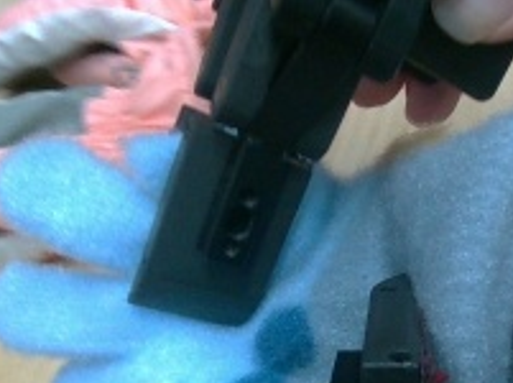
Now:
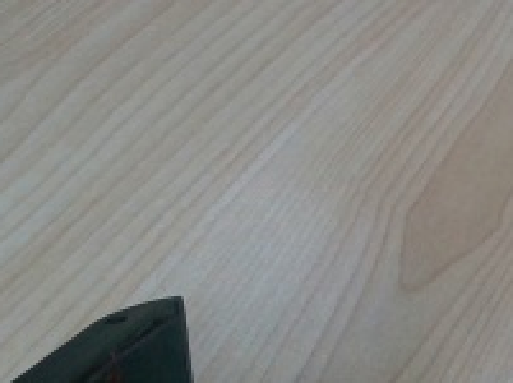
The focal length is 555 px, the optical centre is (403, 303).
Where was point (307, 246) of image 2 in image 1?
out of view
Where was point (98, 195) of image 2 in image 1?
out of view
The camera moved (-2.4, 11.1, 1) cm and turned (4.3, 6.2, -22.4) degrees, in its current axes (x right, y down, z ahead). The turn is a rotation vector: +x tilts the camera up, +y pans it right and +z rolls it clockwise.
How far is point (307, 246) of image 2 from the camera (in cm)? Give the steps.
Same point in image 1: out of view, so can't triangulate
Depth by eye ≈ 13.5 cm
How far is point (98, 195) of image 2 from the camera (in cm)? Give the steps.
Same point in image 1: out of view, so can't triangulate
Depth by eye ≈ 13.7 cm
